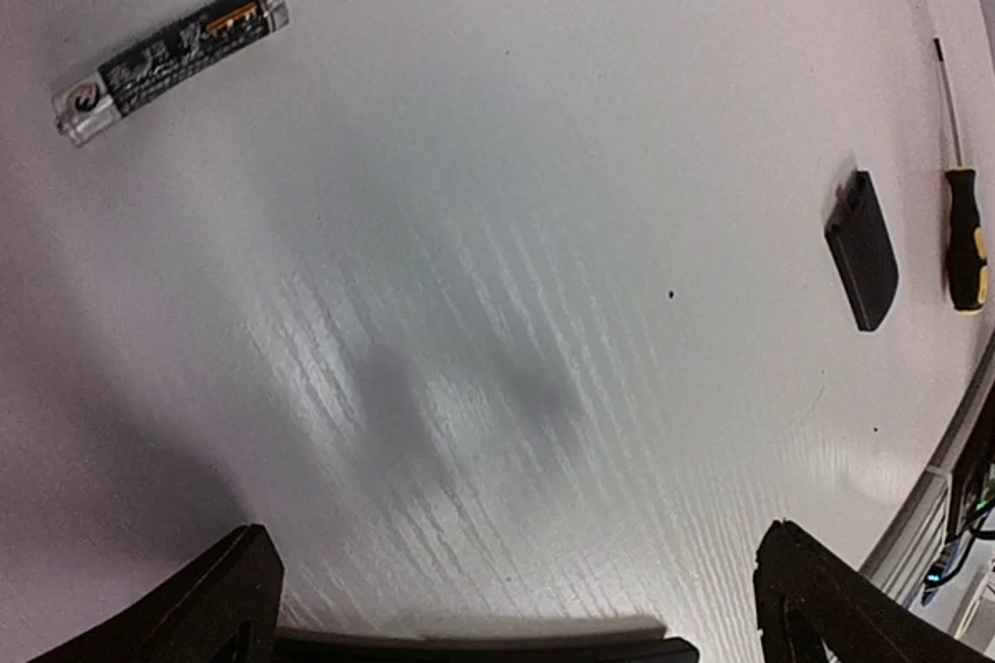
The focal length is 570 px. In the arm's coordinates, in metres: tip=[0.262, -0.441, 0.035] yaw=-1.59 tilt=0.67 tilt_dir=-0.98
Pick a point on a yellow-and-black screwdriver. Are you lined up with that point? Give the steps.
Yellow-and-black screwdriver: pixel (967, 252)
Going straight down, the gripper lands at: (447, 512)
Gap right in the picture ≈ 0.297 m
Gap up in the picture ≈ 0.054 m
Picture right, in the arm's axes = (cos(yaw), sin(yaw)) = (cos(-1.59), sin(-1.59)) = (-0.019, -1.000)
Picture up, in the arm's axes = (-sin(yaw), cos(yaw)) = (1.000, -0.019)
Move = gap right × picture right + gap up × picture up = 0.297 × (-0.019, -1.000) + 0.054 × (1.000, -0.019) = (0.048, -0.298) m
Goal = tip + move = (0.262, -0.441) + (0.048, -0.298) = (0.310, -0.739) m
Length of the move = √(0.048² + (-0.298)²) = 0.302 m
Lined up (within 0.02 m)? 0.302 ≥ 0.02, so no
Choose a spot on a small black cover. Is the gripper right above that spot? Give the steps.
Small black cover: pixel (856, 232)
Going straight down, the gripper lands at: (447, 512)
Gap right in the picture ≈ 0.160 m
Gap up in the picture ≈ 0.062 m
Picture right, in the arm's axes = (cos(yaw), sin(yaw)) = (cos(-1.59), sin(-1.59)) = (-0.019, -1.000)
Picture up, in the arm's axes = (-sin(yaw), cos(yaw)) = (1.000, -0.019)
Move = gap right × picture right + gap up × picture up = 0.160 × (-0.019, -1.000) + 0.062 × (1.000, -0.019) = (0.059, -0.161) m
Goal = tip + move = (0.262, -0.441) + (0.059, -0.161) = (0.321, -0.602) m
Length of the move = √(0.059² + (-0.161)²) = 0.171 m
Lined up (within 0.02 m)? 0.171 ≥ 0.02, so no
